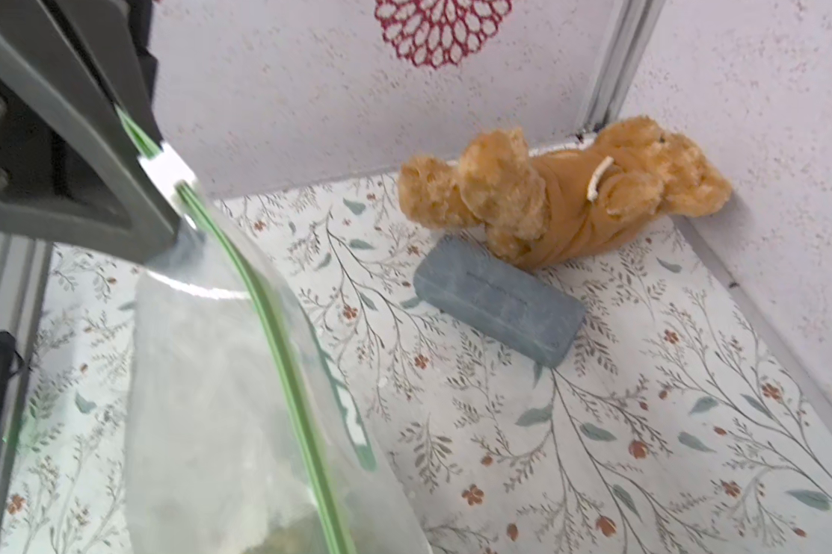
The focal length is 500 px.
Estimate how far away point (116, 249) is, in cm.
15.0
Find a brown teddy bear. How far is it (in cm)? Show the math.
Pixel: (559, 193)
Endpoints: (417, 223), (705, 155)
Apparent size = √((705 - 417)² + (223 - 155)²) = 296 px
True size ≈ 29.1 cm
Distance from the camera = focal length · true size / apparent size = 500 · 29.1 / 296 = 49.2 cm
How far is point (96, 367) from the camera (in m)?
0.486
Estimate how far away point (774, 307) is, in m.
0.527
